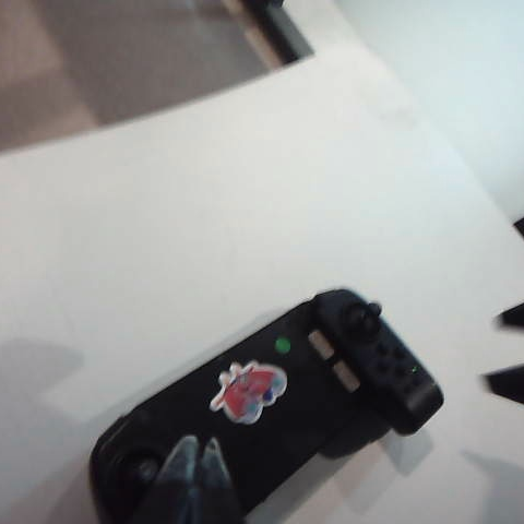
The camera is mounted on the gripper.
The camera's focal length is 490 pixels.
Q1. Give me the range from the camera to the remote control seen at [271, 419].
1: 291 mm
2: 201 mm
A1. 1

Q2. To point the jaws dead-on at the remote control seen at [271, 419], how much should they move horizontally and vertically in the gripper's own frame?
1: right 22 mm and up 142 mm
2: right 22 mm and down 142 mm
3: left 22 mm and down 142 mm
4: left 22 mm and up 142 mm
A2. 2

